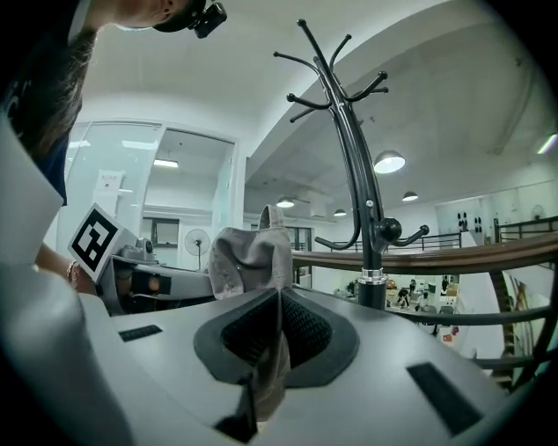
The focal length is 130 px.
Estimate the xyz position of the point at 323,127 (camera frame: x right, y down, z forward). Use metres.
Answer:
(0.859, -1.852, 2.167)

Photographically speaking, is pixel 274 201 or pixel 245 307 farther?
pixel 274 201

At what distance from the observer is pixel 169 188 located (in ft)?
10.527

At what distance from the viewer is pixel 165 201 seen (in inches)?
124.88

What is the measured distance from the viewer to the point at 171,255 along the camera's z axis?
3.509m

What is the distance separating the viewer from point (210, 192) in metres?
3.881

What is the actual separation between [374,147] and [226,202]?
3396 mm

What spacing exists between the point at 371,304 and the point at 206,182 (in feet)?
15.064

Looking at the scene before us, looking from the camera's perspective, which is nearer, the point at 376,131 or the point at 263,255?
the point at 263,255

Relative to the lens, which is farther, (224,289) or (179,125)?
(179,125)

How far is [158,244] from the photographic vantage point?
132.11 inches

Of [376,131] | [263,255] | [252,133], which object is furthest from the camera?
[376,131]

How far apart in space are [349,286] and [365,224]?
8.750 meters

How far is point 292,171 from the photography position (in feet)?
12.332

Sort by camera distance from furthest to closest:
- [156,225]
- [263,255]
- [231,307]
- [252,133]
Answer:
[156,225] > [252,133] > [263,255] > [231,307]

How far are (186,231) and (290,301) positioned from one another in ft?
15.362

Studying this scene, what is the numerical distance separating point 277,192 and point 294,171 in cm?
101.0

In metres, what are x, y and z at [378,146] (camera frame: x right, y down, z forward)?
(2.310, -1.783, 2.420)

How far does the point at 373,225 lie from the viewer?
18.7 cm

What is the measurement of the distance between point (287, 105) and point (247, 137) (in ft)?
2.795

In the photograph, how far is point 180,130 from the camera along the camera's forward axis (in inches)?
46.38

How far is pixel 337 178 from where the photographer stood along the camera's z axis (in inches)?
158.10

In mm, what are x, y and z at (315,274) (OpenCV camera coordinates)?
(1877, 2675, 6460)
